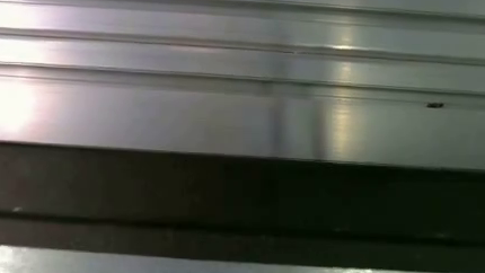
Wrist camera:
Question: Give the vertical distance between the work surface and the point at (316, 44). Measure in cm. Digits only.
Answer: 0.0

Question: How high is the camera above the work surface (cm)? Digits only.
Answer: 23.4

